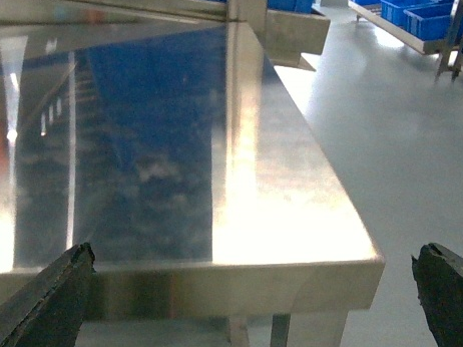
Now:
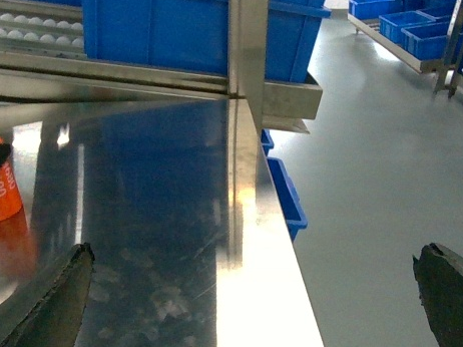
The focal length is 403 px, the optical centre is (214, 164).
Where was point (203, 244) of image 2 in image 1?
[198, 121]
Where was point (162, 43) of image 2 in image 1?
out of view
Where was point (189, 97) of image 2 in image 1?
[185, 22]
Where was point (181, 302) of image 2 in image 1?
[170, 165]
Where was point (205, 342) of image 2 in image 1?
[200, 198]
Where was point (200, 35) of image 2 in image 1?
out of view
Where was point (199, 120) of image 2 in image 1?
[196, 37]
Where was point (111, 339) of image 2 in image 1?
[79, 196]
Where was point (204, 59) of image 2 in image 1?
out of view
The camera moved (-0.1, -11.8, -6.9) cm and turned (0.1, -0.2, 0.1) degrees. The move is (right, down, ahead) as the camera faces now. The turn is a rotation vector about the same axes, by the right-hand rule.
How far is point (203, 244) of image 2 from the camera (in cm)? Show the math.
In image 1: (198, 121)
Lens distortion: small
Without the rotation = (198, 121) rotated by (-0.1, 0.2, -0.1) degrees = (199, 122)
Disparity in y = 122 - 244 = -122 px
Pixels from centre = 122 - 164 = -42 px
Depth = (focal length * move down - pixels from centre * move ahead) / disparity = (403 * (-11.8) - (-42) * (-6.9)) / (-122) = (-4755.4 - 289.8) / (-122) = -5045.2 / (-122) = 41.4 cm
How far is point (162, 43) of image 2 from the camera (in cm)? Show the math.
In image 1: out of view, so can't triangulate
Depth by eye ~ 80.0 cm
